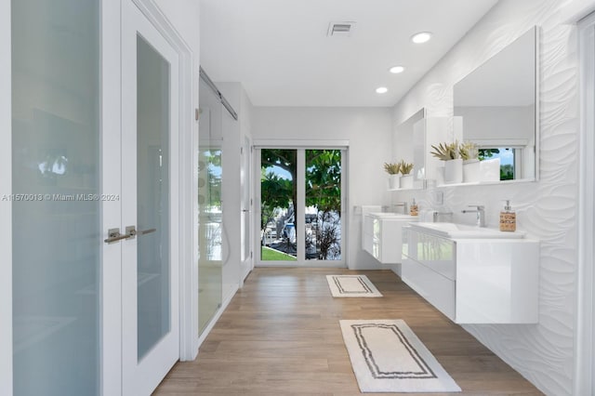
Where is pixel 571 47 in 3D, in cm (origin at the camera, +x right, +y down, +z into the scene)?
(131, -72, 166)

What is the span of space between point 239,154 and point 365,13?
200 cm

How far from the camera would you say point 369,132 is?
489 centimetres

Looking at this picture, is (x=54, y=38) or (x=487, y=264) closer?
(x=54, y=38)

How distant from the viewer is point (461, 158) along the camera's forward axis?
8.71 feet

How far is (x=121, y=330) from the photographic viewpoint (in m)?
1.47

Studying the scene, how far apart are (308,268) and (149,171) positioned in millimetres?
3584

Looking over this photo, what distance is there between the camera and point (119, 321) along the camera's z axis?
145 centimetres

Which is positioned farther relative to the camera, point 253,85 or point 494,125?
point 253,85

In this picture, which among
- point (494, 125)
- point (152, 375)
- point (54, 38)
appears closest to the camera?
point (54, 38)

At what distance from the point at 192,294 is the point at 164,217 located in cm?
57

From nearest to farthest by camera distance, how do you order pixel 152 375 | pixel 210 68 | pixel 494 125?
pixel 152 375, pixel 494 125, pixel 210 68

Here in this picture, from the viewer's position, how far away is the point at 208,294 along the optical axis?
2.70 meters

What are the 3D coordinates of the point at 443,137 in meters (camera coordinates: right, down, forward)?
(1.29, -0.54, 3.05)

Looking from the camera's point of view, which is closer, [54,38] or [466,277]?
[54,38]

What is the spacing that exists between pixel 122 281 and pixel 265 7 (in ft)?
6.30

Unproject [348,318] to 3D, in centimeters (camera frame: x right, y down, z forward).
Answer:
(43, 103, 296)

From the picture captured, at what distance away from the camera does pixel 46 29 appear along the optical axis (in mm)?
1074

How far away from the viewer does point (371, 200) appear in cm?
489

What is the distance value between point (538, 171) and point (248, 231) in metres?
3.47

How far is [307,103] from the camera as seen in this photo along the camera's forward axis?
4.68 m

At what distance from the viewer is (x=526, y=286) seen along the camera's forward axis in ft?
6.12

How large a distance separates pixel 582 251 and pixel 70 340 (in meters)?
2.15
